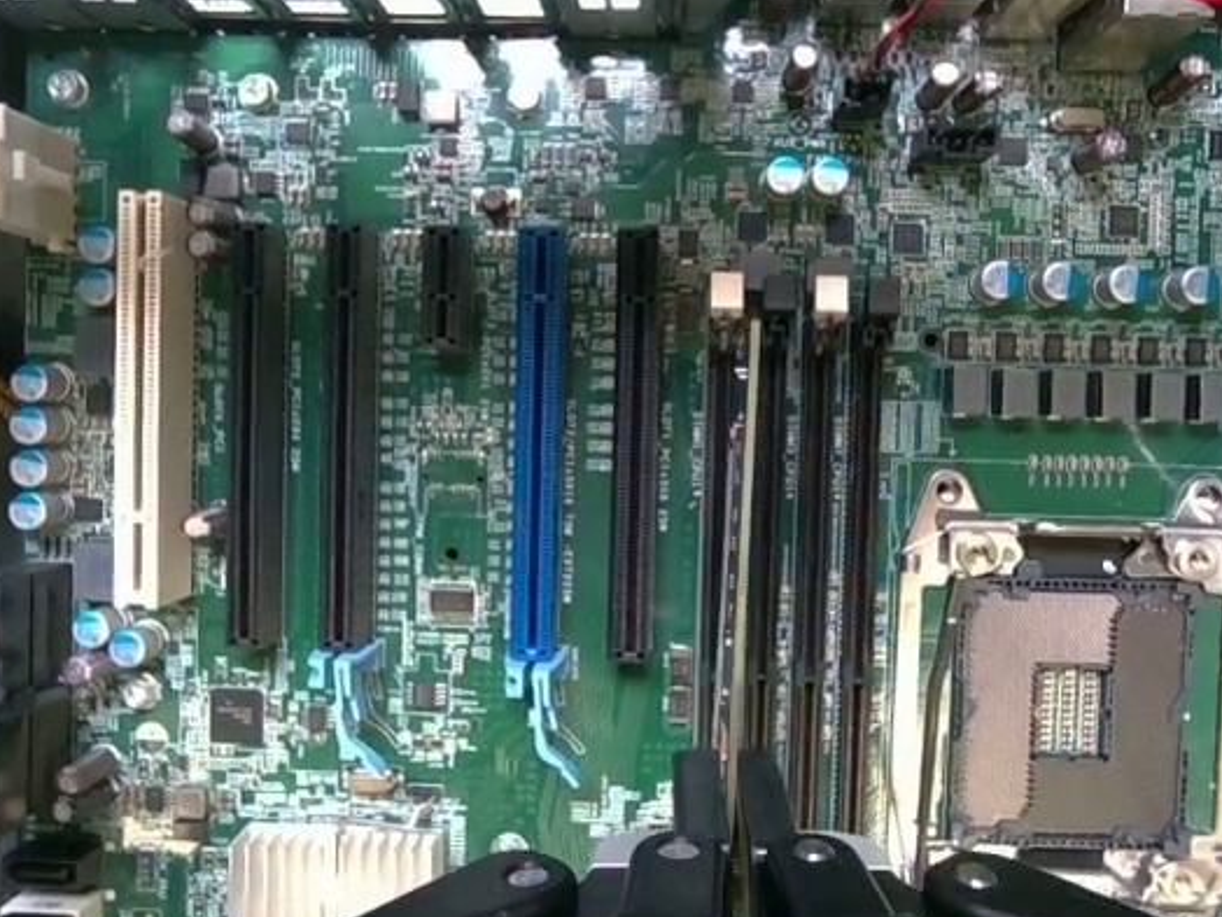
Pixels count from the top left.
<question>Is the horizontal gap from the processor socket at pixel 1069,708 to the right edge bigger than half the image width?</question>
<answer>no</answer>
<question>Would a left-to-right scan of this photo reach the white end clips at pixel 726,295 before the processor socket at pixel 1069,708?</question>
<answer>yes</answer>
